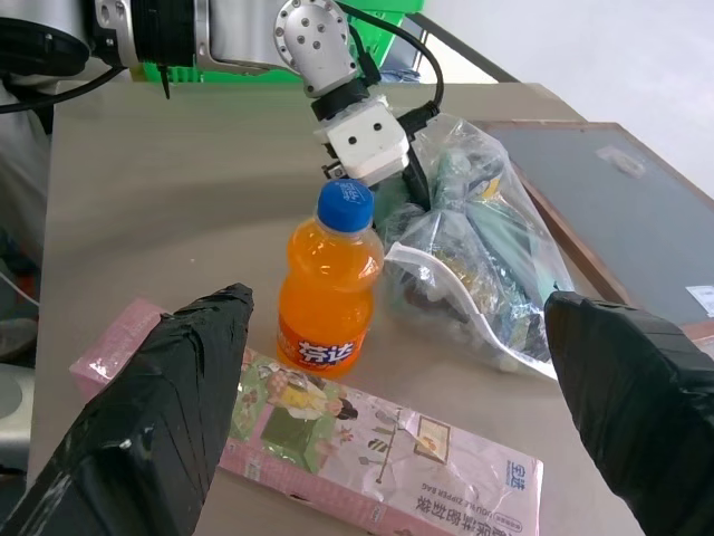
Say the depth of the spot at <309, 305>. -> Around 256 mm.
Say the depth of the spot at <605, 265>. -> Around 422 mm.
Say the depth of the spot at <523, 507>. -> Around 232 mm.
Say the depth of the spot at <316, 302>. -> Around 252 mm.
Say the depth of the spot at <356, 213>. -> Around 224 mm.
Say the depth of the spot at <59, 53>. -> Around 265 mm.
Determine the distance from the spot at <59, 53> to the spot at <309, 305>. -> Approximately 218 mm.
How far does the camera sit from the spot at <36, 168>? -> Estimated at 839 mm.
